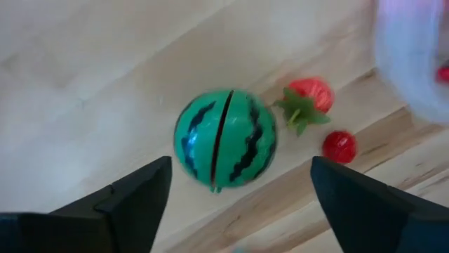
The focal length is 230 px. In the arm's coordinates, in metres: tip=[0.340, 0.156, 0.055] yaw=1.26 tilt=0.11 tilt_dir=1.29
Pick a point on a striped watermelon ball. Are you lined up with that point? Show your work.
Striped watermelon ball: pixel (225, 129)
Going straight down, the gripper lands at: (243, 158)
Gap right in the image: about -0.009 m
Gap up in the image: about 0.015 m
Image right, in the arm's axes = (cos(yaw), sin(yaw)) = (cos(1.26), sin(1.26)) = (0.306, 0.952)
Image up, in the arm's axes = (-sin(yaw), cos(yaw)) = (-0.952, 0.306)
Move = gap right * image right + gap up * image up = -0.009 * (0.306, 0.952) + 0.015 * (-0.952, 0.306) = (-0.017, -0.004) m
New position = tip + move = (0.340, 0.156) + (-0.017, -0.004) = (0.323, 0.152) m
Distance to move = sqrt((-0.017)^2 + (-0.004)^2) = 0.017 m
Lined up (within 0.02 m)? 0.017 < 0.02, so yes
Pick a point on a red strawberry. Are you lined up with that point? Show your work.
Red strawberry: pixel (340, 143)
Going straight down, the gripper lands at: (243, 158)
Gap right in the image: about 0.082 m
Gap up in the image: about -0.015 m (measured in the arm's xy plane; from this camera angle, the point appears above the landing spot)
Image right, in the arm's axes = (cos(yaw), sin(yaw)) = (cos(1.26), sin(1.26)) = (0.306, 0.952)
Image up, in the arm's axes = (-sin(yaw), cos(yaw)) = (-0.952, 0.306)
Move = gap right * image right + gap up * image up = 0.082 * (0.306, 0.952) + (-0.015) * (-0.952, 0.306) = (0.039, 0.073) m
New position = tip + move = (0.340, 0.156) + (0.039, 0.073) = (0.379, 0.229) m
Distance to move = sqrt(0.039^2 + 0.073^2) = 0.083 m
Lined up (within 0.02 m)? 0.083 >= 0.02, so no
